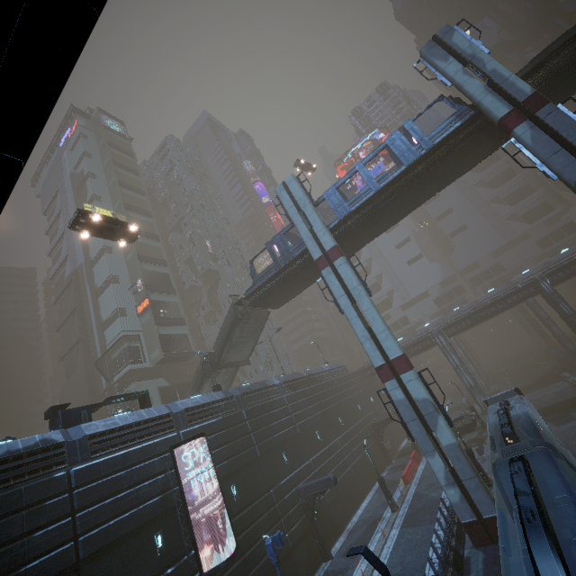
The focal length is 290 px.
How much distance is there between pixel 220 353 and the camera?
29.2 meters

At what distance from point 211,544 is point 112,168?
61843 mm

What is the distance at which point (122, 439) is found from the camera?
16297 millimetres

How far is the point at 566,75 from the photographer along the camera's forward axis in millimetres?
17609

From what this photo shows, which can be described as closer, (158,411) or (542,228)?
(158,411)

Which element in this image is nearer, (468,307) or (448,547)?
(448,547)

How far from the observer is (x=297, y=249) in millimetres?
25109

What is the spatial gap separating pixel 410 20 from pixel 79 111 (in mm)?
88054

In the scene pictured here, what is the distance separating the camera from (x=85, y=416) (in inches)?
694

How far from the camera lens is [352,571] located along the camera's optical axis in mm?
18391

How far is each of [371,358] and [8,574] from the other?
1914 cm

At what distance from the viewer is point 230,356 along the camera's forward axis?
30.2m

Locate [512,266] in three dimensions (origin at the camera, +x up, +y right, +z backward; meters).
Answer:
(5.09, 54.09, -69.38)

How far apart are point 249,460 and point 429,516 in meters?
13.3

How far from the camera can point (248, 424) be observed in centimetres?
2316

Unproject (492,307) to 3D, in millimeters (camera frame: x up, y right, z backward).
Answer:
(-2541, 26882, -37812)

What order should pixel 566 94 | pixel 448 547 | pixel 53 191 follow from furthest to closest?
pixel 53 191
pixel 566 94
pixel 448 547

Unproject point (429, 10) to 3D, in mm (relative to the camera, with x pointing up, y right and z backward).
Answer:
(66641, 34022, -69125)

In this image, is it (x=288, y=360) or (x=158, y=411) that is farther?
(x=288, y=360)

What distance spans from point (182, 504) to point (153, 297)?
34458 millimetres

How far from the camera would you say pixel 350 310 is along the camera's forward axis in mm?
20547

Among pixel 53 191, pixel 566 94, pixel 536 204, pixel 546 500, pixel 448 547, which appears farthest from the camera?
pixel 536 204

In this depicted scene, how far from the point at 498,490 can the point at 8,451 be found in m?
28.2
